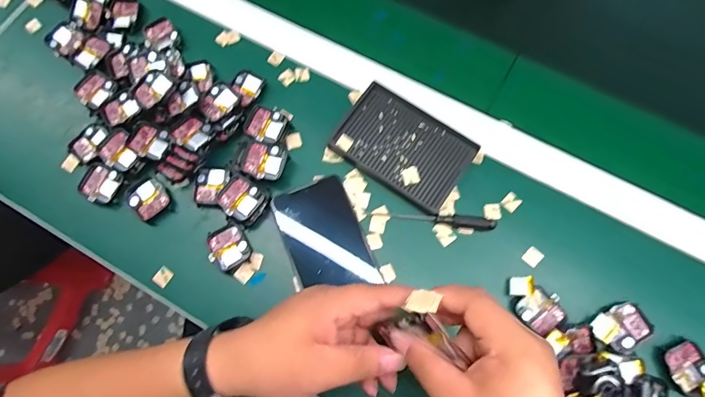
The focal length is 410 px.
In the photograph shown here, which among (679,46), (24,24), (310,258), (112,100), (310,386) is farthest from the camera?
(679,46)

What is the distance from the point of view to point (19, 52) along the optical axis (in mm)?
489

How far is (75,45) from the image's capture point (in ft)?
1.55

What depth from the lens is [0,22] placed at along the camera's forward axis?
499 millimetres

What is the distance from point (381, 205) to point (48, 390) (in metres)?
0.33

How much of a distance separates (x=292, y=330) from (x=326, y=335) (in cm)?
2.5

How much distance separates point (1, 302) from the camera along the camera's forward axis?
1076 mm

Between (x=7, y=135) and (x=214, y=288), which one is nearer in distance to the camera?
(x=214, y=288)

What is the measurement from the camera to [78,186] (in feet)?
1.41

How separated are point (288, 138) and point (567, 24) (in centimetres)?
47.1

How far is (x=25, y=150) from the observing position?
464 mm

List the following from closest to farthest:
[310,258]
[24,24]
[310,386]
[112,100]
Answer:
[310,386] < [310,258] < [112,100] < [24,24]

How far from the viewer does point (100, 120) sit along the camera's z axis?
0.45 metres

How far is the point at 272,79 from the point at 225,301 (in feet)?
0.82

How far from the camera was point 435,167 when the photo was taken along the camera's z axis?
1.386 ft

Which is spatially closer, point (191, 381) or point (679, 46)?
point (191, 381)

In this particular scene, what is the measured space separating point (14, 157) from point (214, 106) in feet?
0.81

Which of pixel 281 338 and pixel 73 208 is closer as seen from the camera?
pixel 281 338

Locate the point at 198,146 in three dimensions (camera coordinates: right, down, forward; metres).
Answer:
(-0.157, -0.053, 0.413)

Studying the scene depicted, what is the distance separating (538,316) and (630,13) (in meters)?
0.47

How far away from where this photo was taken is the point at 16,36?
0.49m

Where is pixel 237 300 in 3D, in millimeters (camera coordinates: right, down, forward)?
(-115, 102, 405)

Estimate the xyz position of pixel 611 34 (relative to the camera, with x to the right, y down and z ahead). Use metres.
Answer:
(0.383, -0.243, 0.601)
